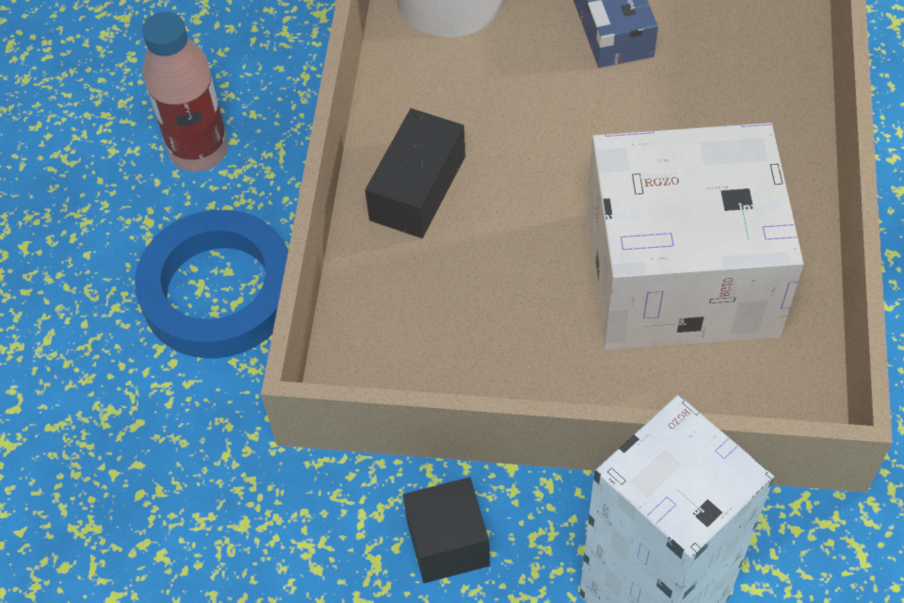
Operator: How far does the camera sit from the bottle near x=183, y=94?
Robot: Approximately 105.3 cm
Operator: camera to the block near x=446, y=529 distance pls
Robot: Approximately 92.0 cm
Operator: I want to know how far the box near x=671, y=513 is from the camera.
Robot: Approximately 76.3 cm
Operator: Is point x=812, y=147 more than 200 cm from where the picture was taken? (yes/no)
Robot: No
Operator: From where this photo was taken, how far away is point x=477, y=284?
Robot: Approximately 106.5 cm
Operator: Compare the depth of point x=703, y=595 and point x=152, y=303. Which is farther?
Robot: Point x=152, y=303
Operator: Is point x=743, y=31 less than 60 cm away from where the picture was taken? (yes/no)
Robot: No
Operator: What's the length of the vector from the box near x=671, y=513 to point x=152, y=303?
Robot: Approximately 44.4 cm
